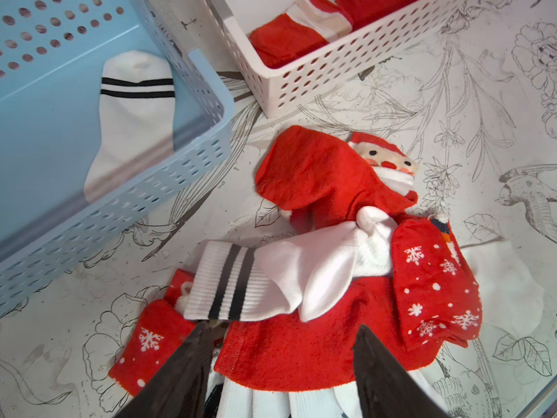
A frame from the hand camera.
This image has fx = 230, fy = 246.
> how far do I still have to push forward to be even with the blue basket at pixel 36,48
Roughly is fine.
Approximately 9 inches
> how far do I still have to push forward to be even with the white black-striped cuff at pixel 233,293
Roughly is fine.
Approximately 3 inches
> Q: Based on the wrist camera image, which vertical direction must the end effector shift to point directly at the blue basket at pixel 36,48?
Up
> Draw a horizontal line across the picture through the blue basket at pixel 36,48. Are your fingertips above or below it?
Below
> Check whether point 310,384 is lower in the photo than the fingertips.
Yes
